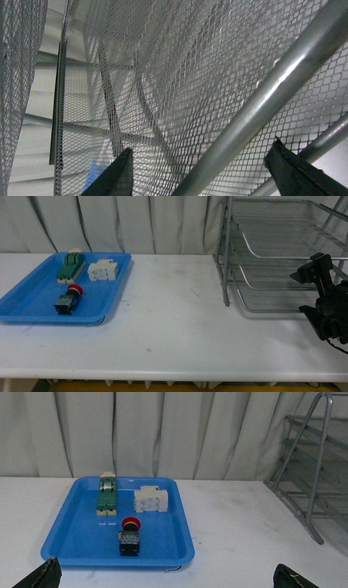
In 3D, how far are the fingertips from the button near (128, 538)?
383 mm
